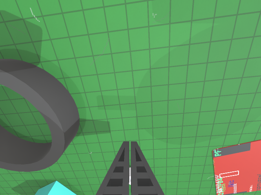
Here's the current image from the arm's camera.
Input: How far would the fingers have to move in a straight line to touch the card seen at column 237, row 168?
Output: Approximately 0.132 meters.
